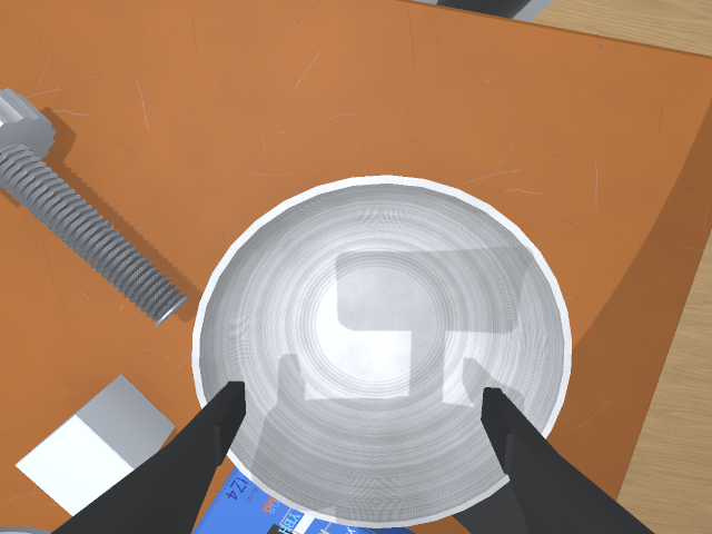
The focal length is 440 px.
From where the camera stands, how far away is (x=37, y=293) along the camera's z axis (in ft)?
0.753

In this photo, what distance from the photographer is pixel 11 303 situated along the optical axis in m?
0.231

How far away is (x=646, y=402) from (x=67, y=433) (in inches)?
11.58

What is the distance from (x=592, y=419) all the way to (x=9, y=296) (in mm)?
320

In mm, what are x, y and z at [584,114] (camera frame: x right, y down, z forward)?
(108, -72, 209)

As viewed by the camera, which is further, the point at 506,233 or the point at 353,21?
the point at 353,21

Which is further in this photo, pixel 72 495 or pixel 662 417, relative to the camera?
pixel 662 417

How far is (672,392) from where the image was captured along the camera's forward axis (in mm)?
1055

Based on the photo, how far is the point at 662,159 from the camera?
21.4 centimetres

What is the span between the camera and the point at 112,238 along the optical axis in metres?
0.196

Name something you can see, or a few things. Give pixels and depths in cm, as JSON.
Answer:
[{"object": "bolt", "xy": [73, 211], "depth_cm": 19.1}, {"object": "bowl", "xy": [381, 347], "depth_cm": 23.1}, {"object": "cube", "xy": [97, 446], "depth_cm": 20.3}]

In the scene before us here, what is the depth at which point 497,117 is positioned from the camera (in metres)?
0.210

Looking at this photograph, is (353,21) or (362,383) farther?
(362,383)

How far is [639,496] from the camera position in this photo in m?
1.119

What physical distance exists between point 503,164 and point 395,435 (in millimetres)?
147

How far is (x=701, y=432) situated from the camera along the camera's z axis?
3.537 feet

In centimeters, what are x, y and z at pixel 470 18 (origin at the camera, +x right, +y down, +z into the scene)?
(5.2, -11.3, 20.0)

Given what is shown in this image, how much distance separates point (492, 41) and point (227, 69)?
4.83 inches
